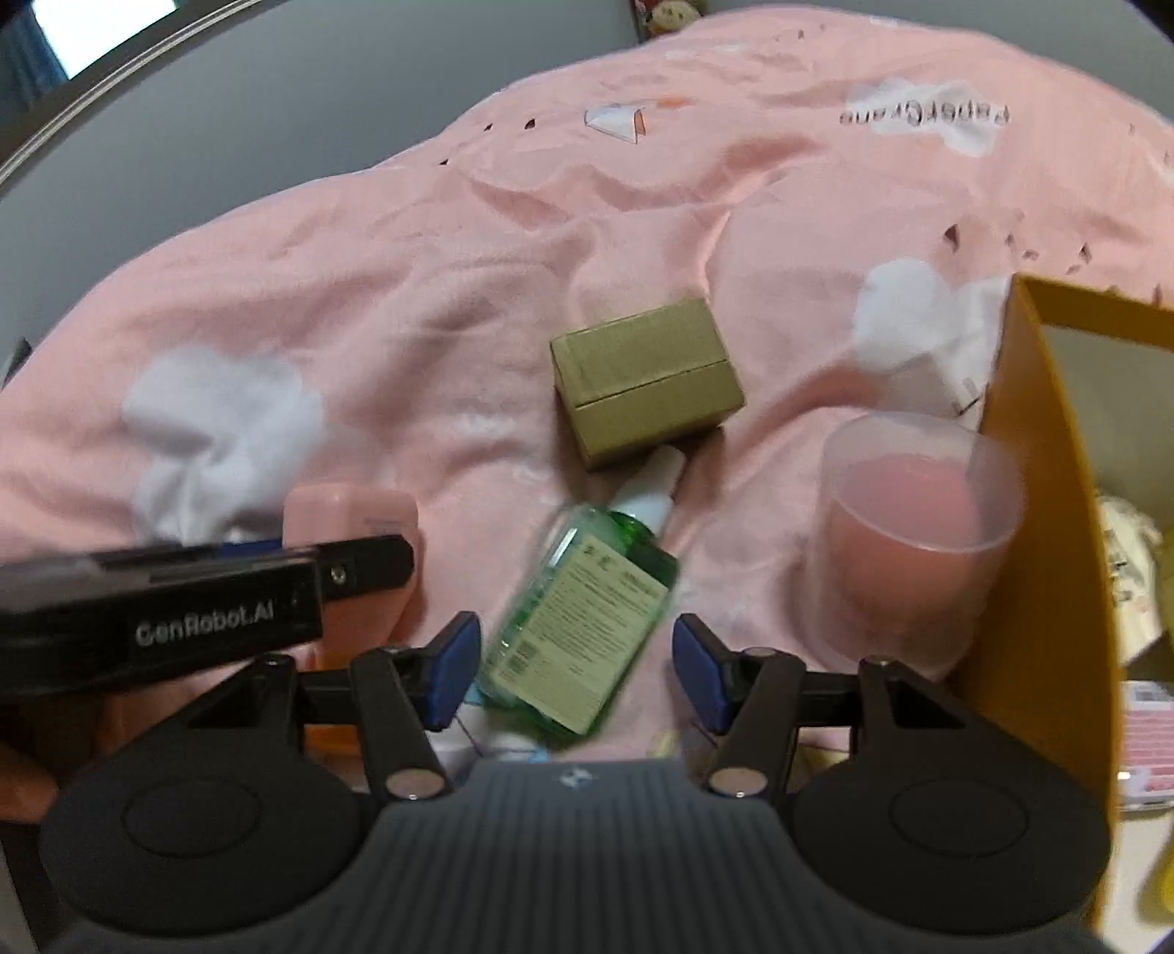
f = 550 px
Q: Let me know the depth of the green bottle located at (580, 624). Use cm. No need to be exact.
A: 18 cm
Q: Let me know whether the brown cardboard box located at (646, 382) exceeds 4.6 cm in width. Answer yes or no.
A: Yes
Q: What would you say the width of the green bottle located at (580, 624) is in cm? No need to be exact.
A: 5 cm
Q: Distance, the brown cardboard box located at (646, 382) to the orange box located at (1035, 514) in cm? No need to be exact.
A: 13 cm
